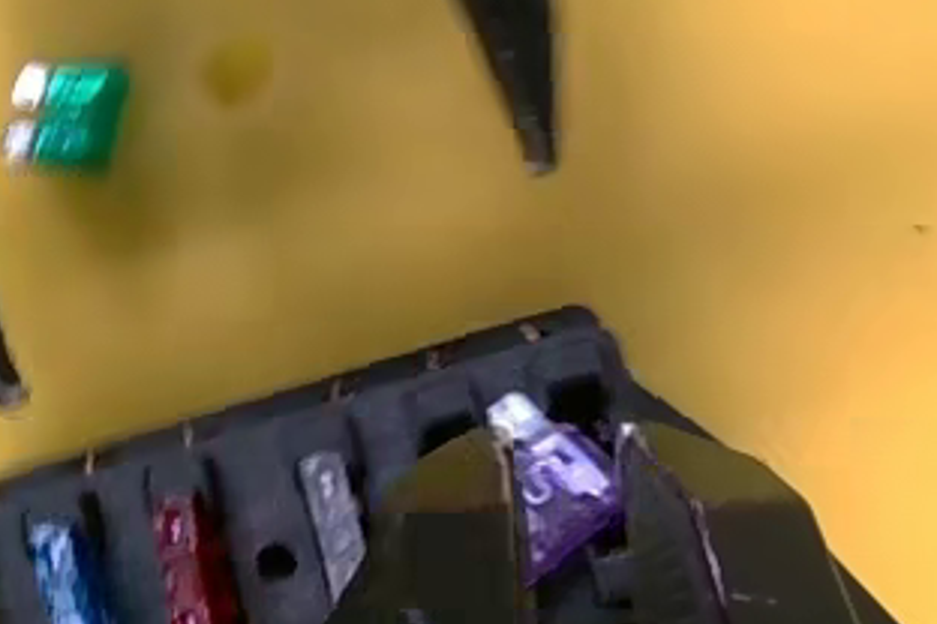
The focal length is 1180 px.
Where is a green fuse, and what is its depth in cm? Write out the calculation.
Pixel: (67, 106)
Endpoints: (17, 107), (118, 118)
Apparent span = √((118 - 17)² + (118 - 107)²) = 102 px
Real span ≈ 1.6 cm
Depth = focal length · real span / apparent span = 1180 · 1.6 / 102 = 18.5 cm
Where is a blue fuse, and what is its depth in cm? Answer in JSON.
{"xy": [55, 541], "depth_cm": 13.3}
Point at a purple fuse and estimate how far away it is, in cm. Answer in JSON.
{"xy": [569, 490], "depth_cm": 13.3}
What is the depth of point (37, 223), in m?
0.178
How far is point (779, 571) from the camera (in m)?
0.073
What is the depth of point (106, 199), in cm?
17.8
